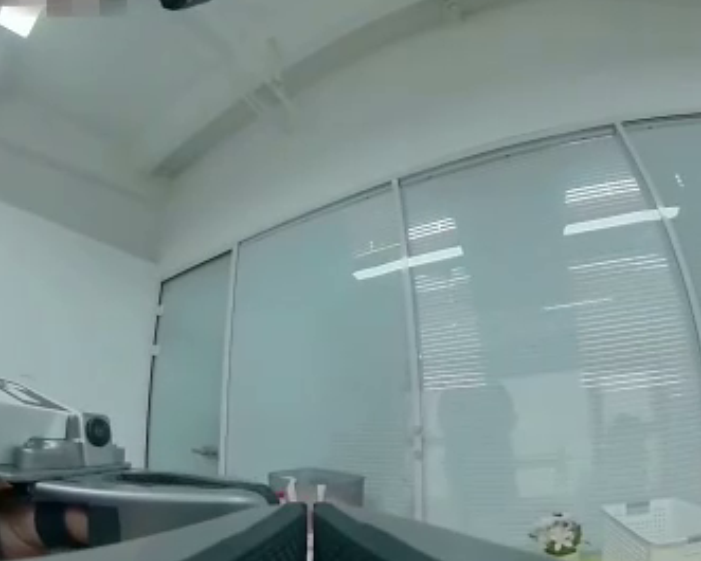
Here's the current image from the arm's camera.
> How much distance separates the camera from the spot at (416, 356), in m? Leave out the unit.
1.218
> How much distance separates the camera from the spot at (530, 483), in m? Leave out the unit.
0.900
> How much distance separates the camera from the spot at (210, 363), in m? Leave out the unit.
1.719
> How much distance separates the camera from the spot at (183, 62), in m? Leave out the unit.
1.781
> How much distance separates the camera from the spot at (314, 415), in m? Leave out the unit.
1.310
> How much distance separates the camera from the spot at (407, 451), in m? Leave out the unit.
1.092
